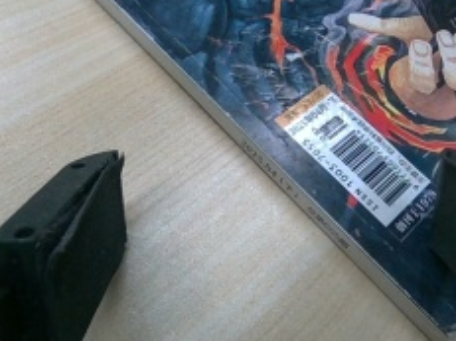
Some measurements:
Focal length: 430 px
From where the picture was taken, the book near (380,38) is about 13.6 centimetres away.
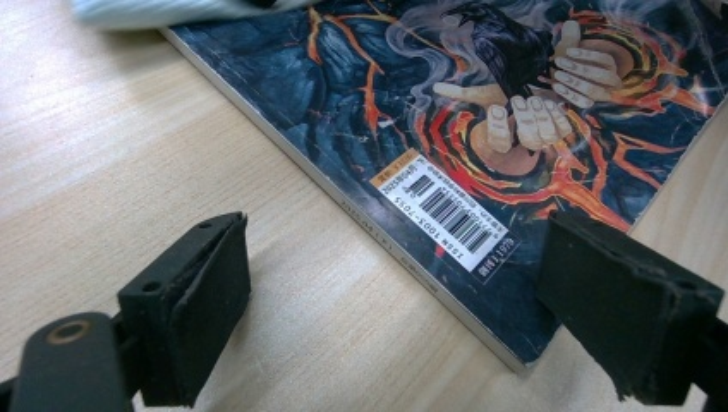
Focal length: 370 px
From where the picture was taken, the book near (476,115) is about 13.2 centimetres away.
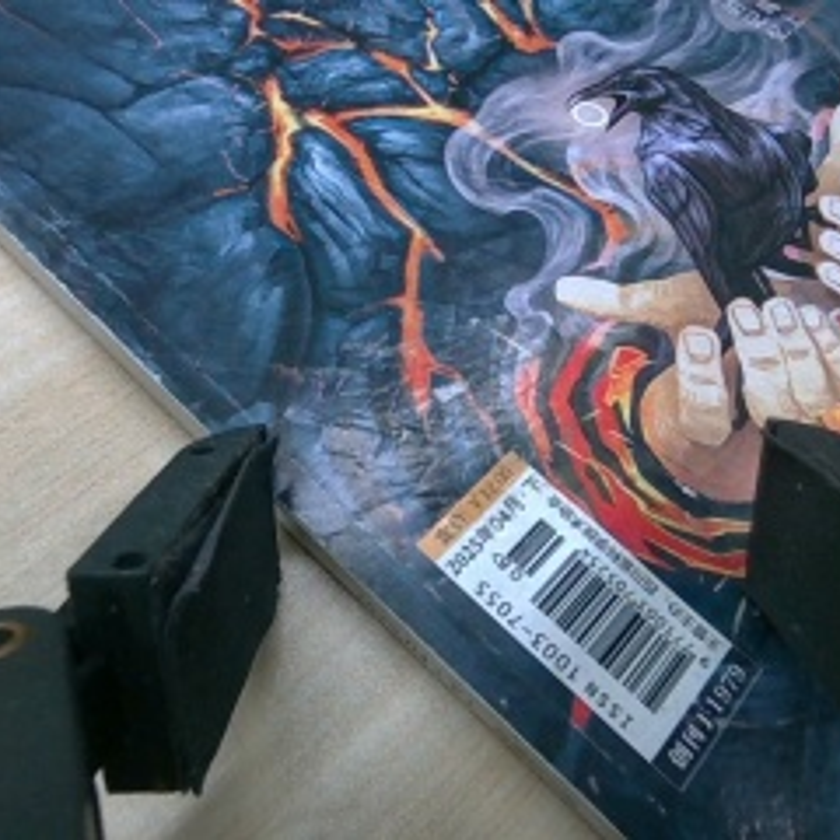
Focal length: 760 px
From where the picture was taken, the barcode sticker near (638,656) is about 8.9 centimetres away.
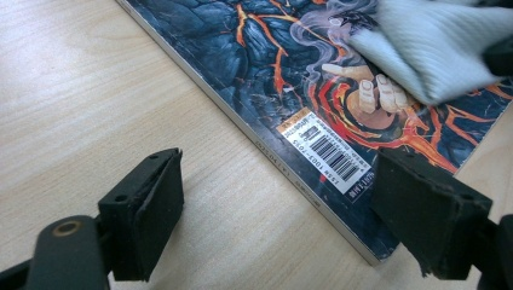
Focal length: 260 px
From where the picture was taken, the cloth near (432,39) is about 13.5 centimetres away.
